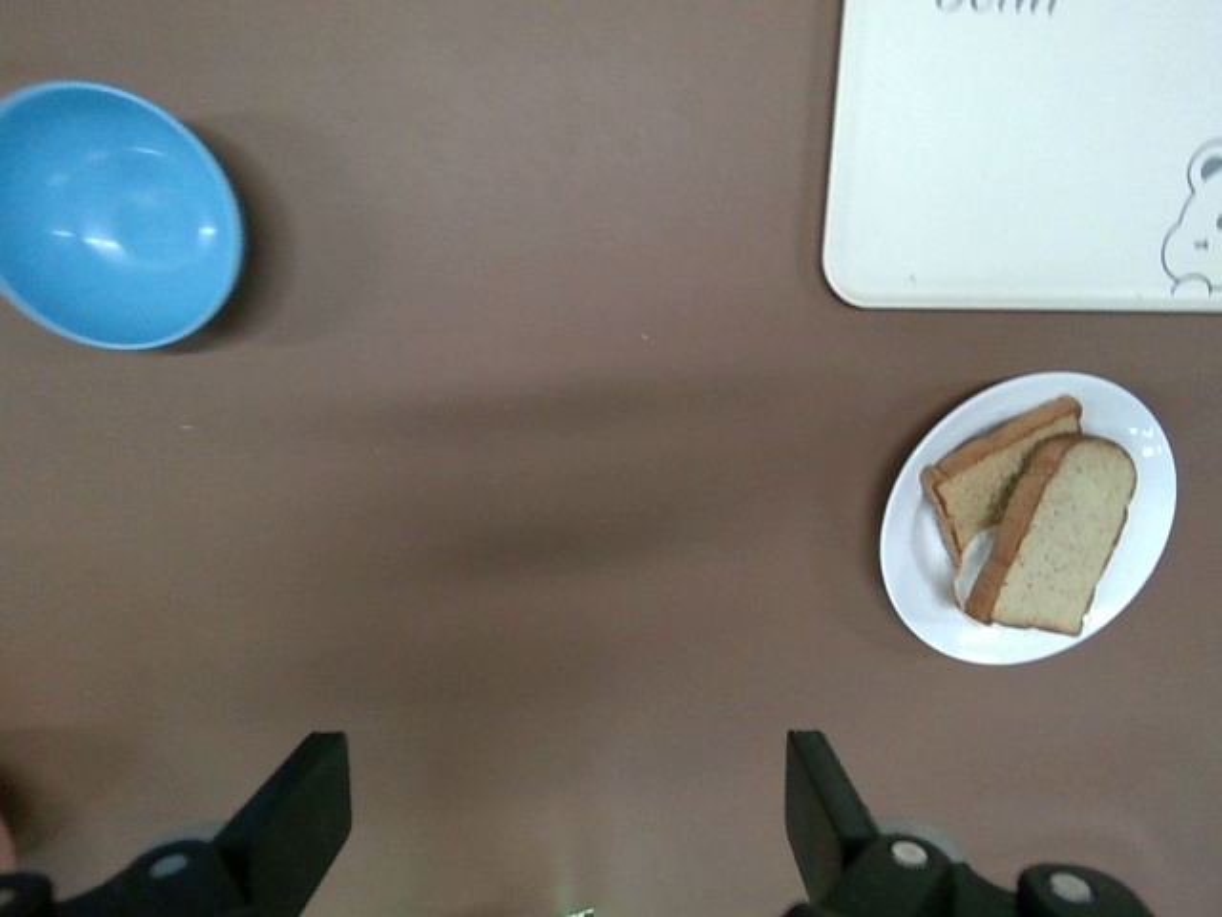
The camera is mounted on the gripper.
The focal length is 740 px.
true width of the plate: 22.1 centimeters
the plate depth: 53.5 centimeters
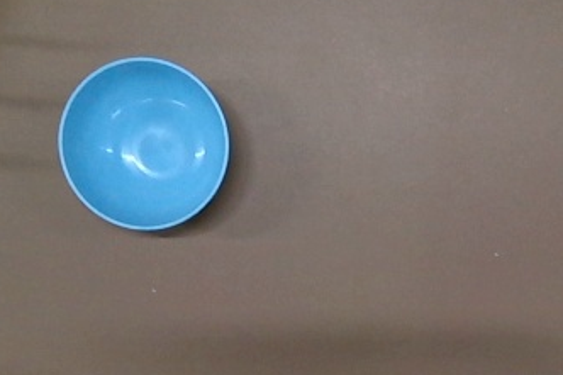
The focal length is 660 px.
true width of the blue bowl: 13.7 centimeters
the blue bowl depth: 56.4 centimeters
